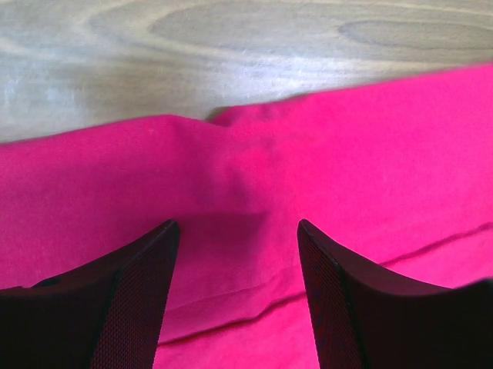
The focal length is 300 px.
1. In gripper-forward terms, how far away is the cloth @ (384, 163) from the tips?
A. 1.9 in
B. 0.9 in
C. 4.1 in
A.
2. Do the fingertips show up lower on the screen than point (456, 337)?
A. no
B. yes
A.
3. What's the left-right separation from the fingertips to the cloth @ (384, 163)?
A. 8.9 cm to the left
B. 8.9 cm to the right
B.
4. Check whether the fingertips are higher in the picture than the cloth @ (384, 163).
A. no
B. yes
A.
